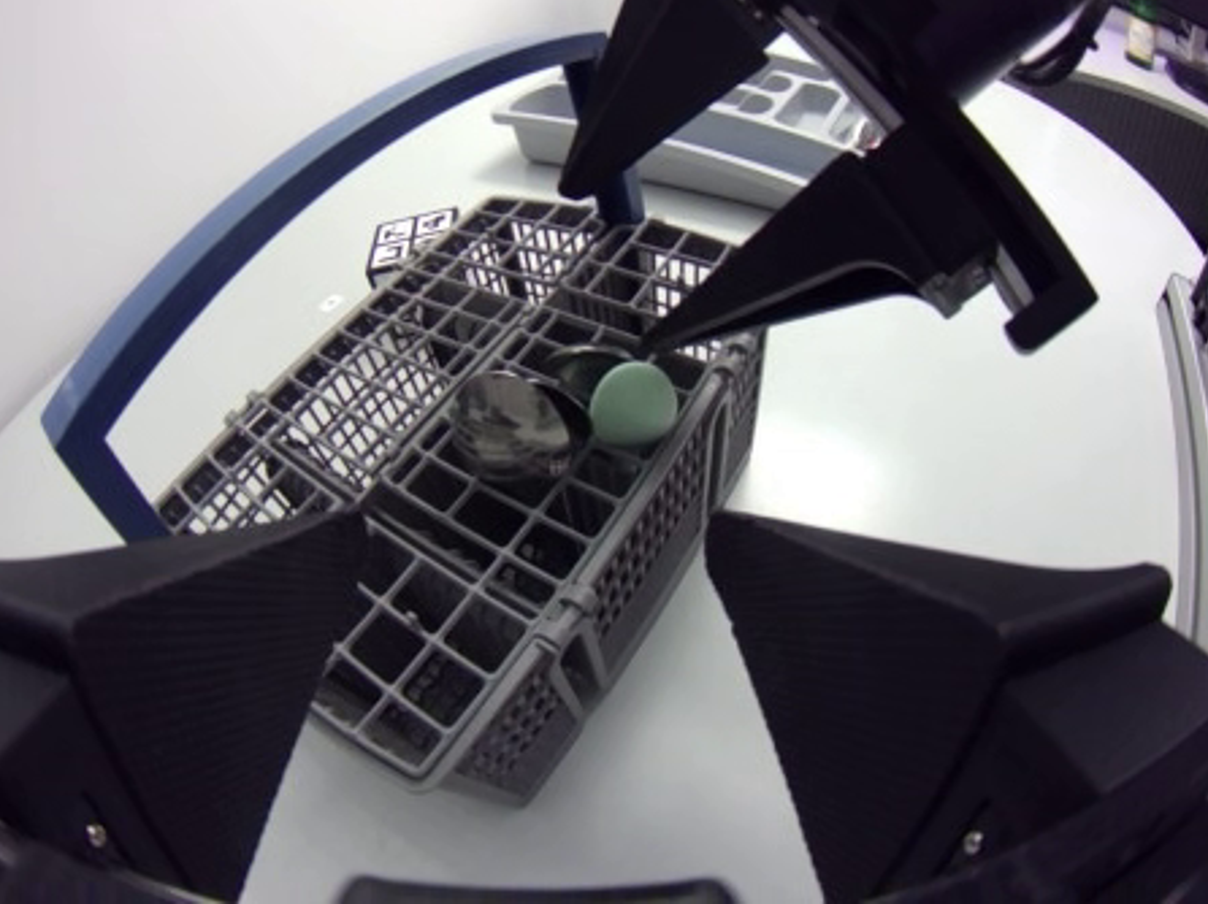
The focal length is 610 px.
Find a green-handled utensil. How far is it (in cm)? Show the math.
Position in the image: (632, 404)
Endpoints: (589, 404), (678, 404)
Span in pixels = 678 - 589 = 89 px
True span ≈ 2.5 cm
Depth = focal length * true span / span in pixels = 610 * 2.5 / 89 = 17.1 cm
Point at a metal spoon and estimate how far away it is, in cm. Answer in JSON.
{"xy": [515, 423], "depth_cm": 16.0}
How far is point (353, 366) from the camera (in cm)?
23.3
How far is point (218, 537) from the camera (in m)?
0.072
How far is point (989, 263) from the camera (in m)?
0.098
